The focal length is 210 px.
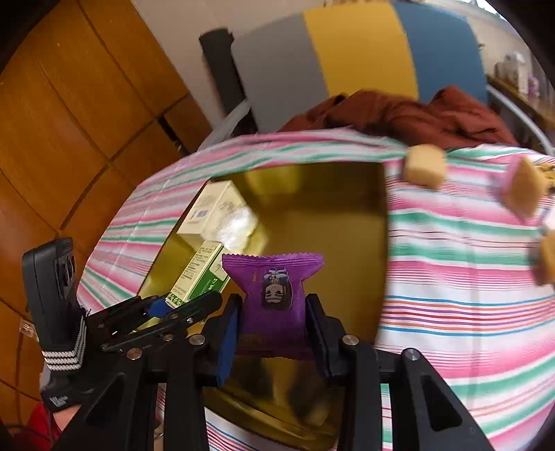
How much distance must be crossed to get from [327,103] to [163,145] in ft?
2.992

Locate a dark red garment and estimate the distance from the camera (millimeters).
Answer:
(399, 111), 254 millimeters

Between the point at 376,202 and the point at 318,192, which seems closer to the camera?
the point at 376,202

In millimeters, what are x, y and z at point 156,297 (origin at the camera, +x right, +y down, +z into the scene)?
(-110, 52, 175)

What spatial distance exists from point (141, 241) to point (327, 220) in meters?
0.411

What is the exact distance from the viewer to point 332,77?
63.4cm

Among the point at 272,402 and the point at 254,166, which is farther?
the point at 254,166

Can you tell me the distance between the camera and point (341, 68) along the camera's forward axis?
59.1cm

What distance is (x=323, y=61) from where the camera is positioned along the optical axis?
1.955 feet

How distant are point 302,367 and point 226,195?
0.239 meters

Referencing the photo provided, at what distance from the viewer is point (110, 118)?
0.655 metres

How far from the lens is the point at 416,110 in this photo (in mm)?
242

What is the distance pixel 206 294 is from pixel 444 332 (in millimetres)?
211

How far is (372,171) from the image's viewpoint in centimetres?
22.1

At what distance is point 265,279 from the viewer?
10.6cm

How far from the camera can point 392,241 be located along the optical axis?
8.04 inches

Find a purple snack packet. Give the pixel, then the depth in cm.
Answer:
[274, 295], 10.1 cm

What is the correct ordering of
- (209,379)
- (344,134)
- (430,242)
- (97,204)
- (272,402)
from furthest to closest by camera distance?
(97,204) → (344,134) → (430,242) → (272,402) → (209,379)

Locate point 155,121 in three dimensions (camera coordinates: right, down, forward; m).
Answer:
(-0.642, -0.662, 0.898)

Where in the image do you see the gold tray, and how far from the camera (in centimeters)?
(330, 215), 25.8 centimeters
